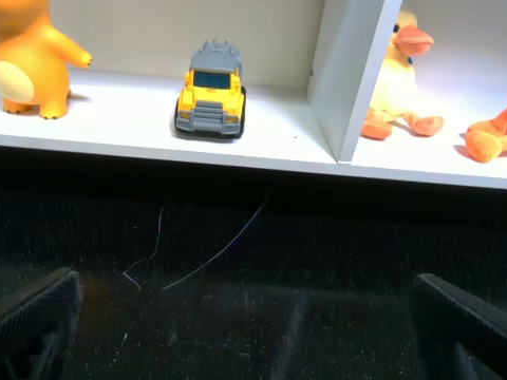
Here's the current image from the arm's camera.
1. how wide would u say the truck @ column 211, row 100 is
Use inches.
2.1
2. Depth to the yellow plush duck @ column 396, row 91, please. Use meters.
0.338
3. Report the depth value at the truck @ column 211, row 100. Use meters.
0.291
